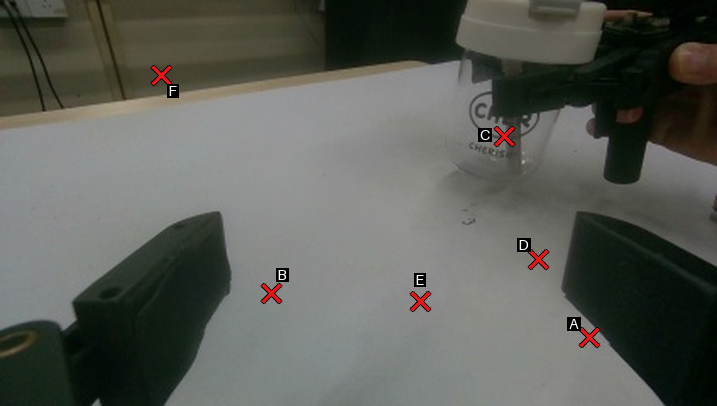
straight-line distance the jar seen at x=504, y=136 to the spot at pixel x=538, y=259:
3 inches.
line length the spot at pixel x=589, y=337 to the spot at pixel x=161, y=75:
61 inches.
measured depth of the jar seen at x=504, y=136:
9 inches.
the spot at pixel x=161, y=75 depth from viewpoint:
54 inches.
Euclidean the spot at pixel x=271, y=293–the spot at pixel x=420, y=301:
3 inches.
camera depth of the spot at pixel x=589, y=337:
7 inches.
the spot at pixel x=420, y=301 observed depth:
8 inches.
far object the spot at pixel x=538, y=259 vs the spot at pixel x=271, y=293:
The spot at pixel x=538, y=259.
